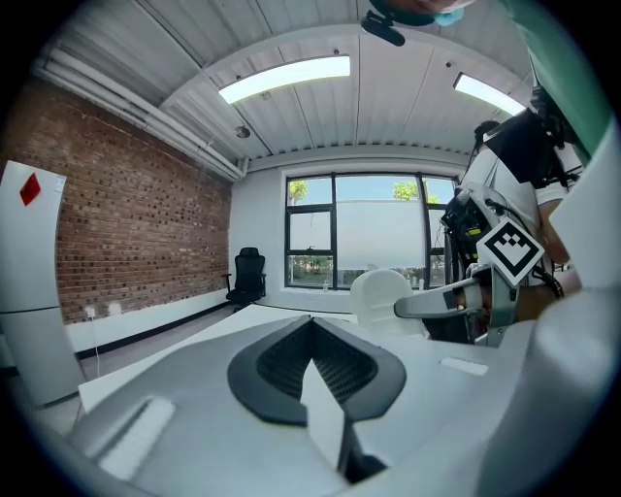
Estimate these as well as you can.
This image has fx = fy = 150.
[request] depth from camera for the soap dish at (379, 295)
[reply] 0.19m
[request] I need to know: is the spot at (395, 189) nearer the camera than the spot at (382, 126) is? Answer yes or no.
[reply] no
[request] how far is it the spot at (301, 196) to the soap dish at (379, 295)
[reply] 2.77m
